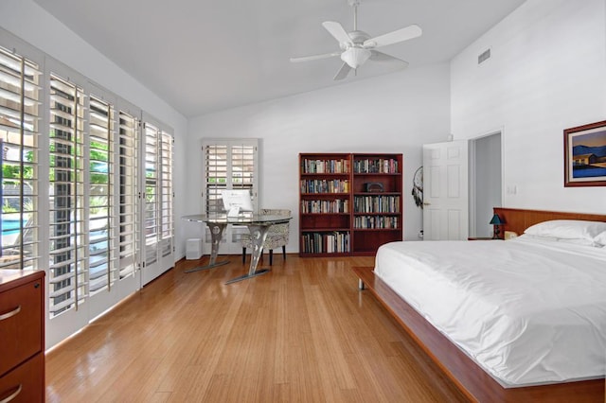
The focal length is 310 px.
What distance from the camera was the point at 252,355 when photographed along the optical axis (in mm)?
2096

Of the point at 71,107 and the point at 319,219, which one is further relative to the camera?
the point at 319,219

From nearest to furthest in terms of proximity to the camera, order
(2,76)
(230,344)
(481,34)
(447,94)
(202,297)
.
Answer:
(2,76), (230,344), (202,297), (481,34), (447,94)

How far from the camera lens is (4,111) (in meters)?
1.69

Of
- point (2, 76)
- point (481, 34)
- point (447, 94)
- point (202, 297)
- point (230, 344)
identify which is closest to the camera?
point (2, 76)

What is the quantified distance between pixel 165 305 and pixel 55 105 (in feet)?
6.44

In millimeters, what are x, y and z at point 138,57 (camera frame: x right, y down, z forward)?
(-1585, -1393, 2953)

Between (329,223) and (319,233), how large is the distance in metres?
0.26

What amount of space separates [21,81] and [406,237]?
5453mm

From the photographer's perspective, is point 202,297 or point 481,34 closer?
point 202,297

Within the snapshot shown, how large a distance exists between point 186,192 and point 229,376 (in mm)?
4019

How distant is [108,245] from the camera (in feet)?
9.24

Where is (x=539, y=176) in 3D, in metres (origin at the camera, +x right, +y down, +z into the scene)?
(2.87, -0.30, 3.71)

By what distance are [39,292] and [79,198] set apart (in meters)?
1.24

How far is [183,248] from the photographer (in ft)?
17.0

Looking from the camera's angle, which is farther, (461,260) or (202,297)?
(202,297)

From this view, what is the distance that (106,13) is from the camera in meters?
2.22

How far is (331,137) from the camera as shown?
5.57 metres

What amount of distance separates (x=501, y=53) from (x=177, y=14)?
4277 mm

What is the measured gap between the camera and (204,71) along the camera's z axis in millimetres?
3604

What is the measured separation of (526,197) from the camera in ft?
12.8

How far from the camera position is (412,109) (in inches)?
222

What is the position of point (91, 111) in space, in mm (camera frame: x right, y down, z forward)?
(-1804, -771, 2609)
